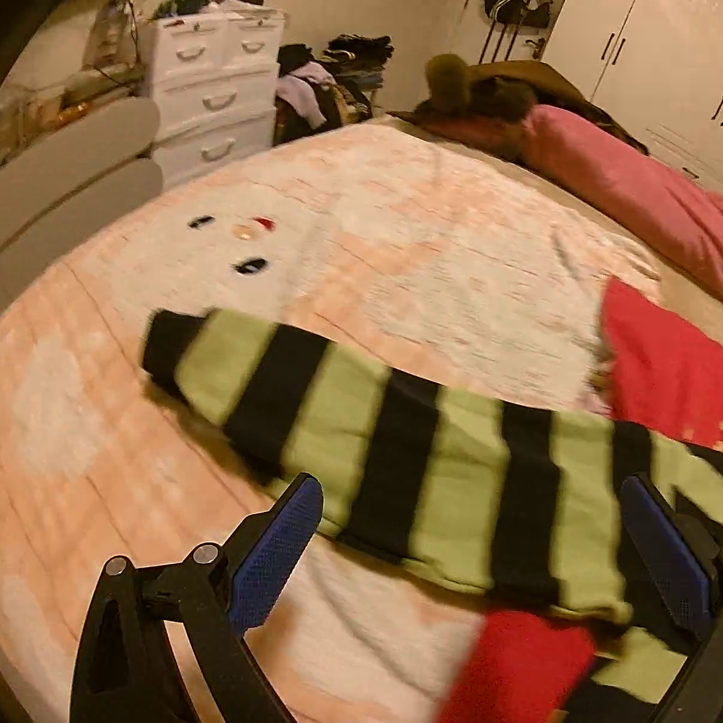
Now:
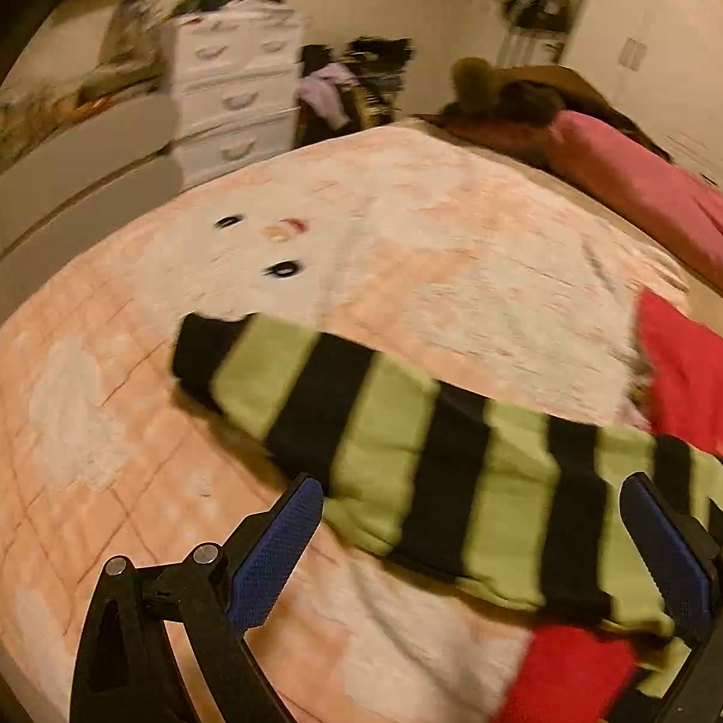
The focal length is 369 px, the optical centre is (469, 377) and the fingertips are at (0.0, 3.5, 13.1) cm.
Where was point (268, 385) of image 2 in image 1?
[228, 375]
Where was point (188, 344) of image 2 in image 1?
[157, 339]
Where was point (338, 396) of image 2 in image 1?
[291, 383]
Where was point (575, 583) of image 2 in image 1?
[527, 568]
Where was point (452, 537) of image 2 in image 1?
[400, 519]
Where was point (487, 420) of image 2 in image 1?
[439, 405]
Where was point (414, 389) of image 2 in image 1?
[366, 376]
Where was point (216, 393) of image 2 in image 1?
[181, 385]
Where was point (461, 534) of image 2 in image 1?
[409, 517]
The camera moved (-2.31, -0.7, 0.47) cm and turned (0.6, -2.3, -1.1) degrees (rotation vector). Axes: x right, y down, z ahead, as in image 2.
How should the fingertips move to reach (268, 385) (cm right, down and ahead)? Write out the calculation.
In image 1: (228, 375)
Lens distortion: too large to triangulate
Depth by eye ≈ 18.9 cm
Right of the camera ≈ -11.5 cm
Down from the camera ≈ 0.5 cm
From the fingertips = (right, down, depth) - fingertips = (-11.5, 0.5, 18.9) - (0.0, 3.5, 13.1) = (-11.5, -3.0, 5.8) cm
Between the fingers? no
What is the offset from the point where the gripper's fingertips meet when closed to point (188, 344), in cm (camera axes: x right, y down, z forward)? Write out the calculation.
In image 1: (157, 339)
Lens distortion: too large to triangulate
Depth by eye ≈ 18.1 cm
Right of the camera ≈ -17.5 cm
Down from the camera ≈ -2.0 cm
From the fingertips = (right, down, depth) - fingertips = (-17.5, -2.0, 18.1) - (0.0, 3.5, 13.1) = (-17.5, -5.5, 5.0) cm
Between the fingers? no
